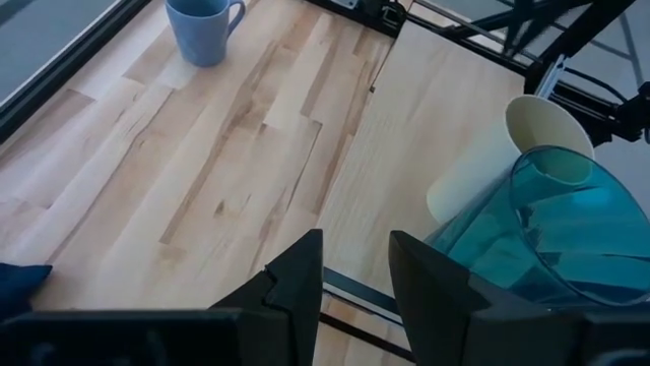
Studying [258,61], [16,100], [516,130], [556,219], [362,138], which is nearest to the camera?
[556,219]

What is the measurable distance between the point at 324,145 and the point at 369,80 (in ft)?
0.58

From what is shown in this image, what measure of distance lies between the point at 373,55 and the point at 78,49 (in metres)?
0.49

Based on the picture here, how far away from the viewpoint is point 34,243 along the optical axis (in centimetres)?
37.1

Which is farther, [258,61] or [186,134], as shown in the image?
[258,61]

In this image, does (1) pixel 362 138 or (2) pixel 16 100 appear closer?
(1) pixel 362 138

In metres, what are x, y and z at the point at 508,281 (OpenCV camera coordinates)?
(0.099, 0.052, 0.179)

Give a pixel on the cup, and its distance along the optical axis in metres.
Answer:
[508, 153], 0.232 metres

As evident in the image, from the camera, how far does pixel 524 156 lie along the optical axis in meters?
0.18

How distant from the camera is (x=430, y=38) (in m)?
0.47

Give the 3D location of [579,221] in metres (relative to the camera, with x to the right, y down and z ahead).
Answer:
(0.158, 0.022, 0.204)

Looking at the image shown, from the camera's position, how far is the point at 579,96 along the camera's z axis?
72.6cm

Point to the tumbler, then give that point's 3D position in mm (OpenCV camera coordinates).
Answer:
(569, 224), at (154, 24, 208)

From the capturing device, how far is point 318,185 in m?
0.49

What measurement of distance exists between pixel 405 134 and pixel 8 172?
481mm

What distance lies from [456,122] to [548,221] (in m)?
0.22

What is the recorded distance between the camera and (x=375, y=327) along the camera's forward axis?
16.55 inches

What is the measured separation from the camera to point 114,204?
410mm

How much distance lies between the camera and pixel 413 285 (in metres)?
0.08
